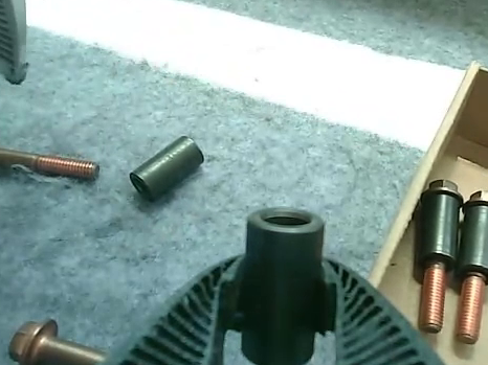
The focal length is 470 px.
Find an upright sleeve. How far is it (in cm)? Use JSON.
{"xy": [284, 242], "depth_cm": 11.2}
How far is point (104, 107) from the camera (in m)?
0.272
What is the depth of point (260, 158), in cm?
25.9
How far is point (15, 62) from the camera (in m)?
0.191
